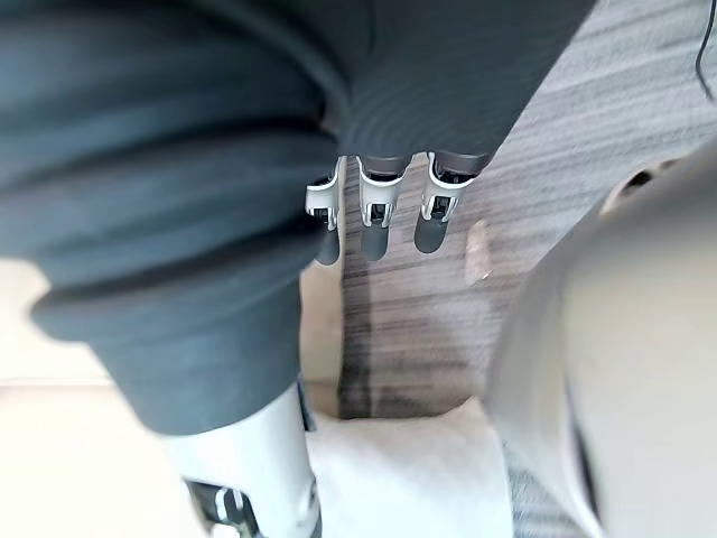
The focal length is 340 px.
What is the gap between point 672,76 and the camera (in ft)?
1.63

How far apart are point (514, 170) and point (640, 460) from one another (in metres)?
0.56

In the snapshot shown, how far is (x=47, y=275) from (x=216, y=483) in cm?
4.7

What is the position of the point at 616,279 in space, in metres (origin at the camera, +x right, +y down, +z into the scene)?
(0.081, -0.001, 0.103)

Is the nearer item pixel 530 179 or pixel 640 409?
pixel 640 409

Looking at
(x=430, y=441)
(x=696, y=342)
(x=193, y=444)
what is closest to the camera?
(x=193, y=444)

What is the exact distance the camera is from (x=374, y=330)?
604 mm

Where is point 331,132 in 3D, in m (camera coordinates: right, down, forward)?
(-0.004, -0.029, 0.066)

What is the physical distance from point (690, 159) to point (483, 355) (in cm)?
44.9

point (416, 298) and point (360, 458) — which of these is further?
point (416, 298)

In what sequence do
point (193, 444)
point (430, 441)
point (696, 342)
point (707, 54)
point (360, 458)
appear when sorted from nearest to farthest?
point (193, 444) < point (696, 342) < point (360, 458) < point (430, 441) < point (707, 54)

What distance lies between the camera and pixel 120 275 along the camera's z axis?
0.05m

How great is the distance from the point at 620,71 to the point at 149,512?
841 mm

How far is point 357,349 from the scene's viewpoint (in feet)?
2.00

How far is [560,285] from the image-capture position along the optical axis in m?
0.13

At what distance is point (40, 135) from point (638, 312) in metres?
0.13

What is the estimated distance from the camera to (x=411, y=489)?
1.137ft

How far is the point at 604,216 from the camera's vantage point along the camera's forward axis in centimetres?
11.7

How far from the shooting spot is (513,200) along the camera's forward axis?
0.56 metres

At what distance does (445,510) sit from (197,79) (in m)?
0.43

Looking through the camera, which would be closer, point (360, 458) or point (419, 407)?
point (360, 458)

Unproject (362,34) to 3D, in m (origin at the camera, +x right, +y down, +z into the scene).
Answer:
(0.002, -0.040, 0.054)

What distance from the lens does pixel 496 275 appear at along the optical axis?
0.54 m
